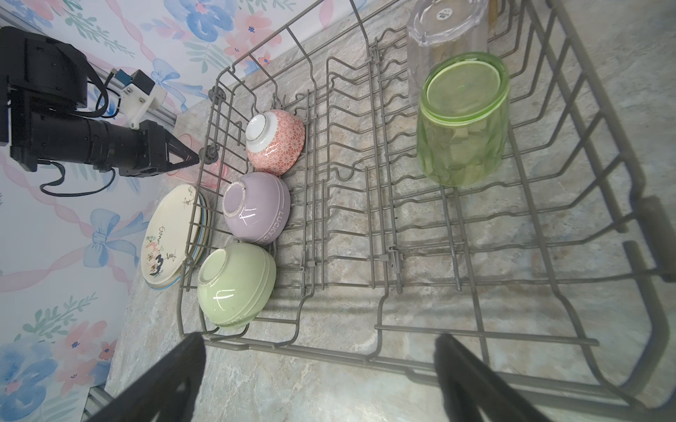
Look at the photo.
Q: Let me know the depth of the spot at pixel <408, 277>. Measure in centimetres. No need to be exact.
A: 26 centimetres
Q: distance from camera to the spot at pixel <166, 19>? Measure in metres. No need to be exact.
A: 0.50 metres
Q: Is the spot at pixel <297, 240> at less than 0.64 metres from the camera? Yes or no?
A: yes
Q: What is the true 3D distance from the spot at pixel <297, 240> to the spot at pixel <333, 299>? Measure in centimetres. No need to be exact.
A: 10 centimetres
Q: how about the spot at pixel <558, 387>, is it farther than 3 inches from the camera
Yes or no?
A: yes
